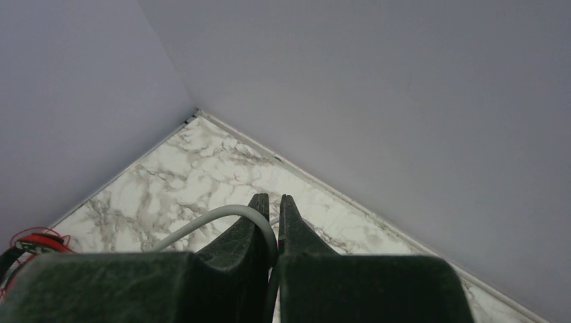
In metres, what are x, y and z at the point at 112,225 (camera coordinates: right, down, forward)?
(-0.402, 0.142, 0.666)

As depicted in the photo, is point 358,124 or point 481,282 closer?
point 358,124

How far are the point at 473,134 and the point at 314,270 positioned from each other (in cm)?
33.3

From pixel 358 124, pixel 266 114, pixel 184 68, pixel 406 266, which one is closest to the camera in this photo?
pixel 406 266

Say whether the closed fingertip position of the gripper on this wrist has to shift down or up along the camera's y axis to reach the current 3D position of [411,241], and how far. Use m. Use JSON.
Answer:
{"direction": "down", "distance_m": 0.124}

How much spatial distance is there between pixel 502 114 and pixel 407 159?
14.5 cm

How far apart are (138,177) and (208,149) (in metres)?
0.191

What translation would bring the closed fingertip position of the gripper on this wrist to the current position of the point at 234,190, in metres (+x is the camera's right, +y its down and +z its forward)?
(-0.114, 0.044, 0.517)

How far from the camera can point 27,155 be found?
0.638m

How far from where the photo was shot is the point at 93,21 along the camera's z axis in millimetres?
623

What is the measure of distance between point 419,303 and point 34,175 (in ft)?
2.858

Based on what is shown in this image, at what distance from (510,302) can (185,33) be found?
756 mm

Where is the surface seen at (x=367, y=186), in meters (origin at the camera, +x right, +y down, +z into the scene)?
(0.146, 0.041, 0.525)

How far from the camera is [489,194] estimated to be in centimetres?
34.3

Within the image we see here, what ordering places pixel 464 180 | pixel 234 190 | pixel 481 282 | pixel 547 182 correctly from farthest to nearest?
1. pixel 234 190
2. pixel 481 282
3. pixel 464 180
4. pixel 547 182

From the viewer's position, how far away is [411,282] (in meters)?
0.031

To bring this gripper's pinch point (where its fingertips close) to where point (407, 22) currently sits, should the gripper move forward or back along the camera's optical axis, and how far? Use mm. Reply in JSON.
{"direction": "forward", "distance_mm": 117}

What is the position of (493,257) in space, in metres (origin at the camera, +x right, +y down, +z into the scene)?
(0.299, 0.136, 0.418)

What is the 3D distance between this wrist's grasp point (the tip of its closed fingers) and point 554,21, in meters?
0.225

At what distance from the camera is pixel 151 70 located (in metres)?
0.761

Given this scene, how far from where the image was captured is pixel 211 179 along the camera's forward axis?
700mm

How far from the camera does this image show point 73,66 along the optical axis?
2.071 feet

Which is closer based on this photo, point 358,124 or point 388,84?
point 388,84

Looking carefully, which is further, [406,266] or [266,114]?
[266,114]

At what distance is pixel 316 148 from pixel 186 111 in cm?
50.7

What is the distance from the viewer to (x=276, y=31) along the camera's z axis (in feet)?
1.322

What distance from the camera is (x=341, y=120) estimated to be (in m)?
0.442
